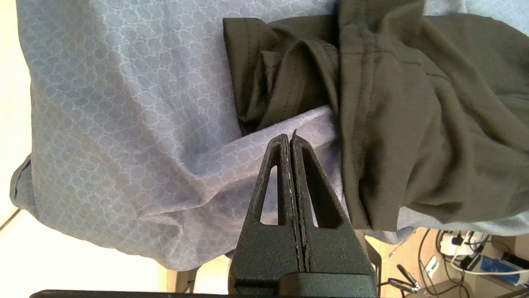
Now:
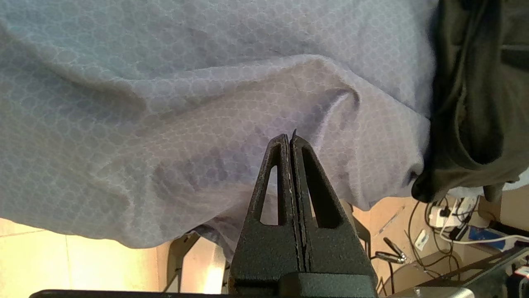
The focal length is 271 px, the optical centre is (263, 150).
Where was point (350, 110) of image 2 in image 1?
hidden
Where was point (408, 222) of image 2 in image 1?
[419, 248]
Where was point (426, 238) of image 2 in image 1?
[436, 265]
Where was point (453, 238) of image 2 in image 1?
[464, 267]
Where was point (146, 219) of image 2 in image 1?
[187, 244]
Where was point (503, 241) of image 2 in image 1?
[517, 275]
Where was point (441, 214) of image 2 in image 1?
[453, 242]
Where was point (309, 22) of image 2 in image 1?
hidden
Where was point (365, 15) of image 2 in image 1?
hidden
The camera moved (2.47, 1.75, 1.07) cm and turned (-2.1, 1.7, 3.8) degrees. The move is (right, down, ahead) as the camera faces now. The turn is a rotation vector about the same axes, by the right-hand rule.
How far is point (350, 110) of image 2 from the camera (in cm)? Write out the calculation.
Same point in image 1: hidden, so can't triangulate
Estimated depth ~ 18.7 cm
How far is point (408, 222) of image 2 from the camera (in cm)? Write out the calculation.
Same point in image 1: (419, 248)
Lens distortion: small
Corrected for the turn = (419, 248) rotated by (2.1, -1.7, -3.8) degrees = (412, 225)
Disparity in x = 412 - 408 = 4 px, too small to triangulate
Estimated depth ~ 113.6 cm
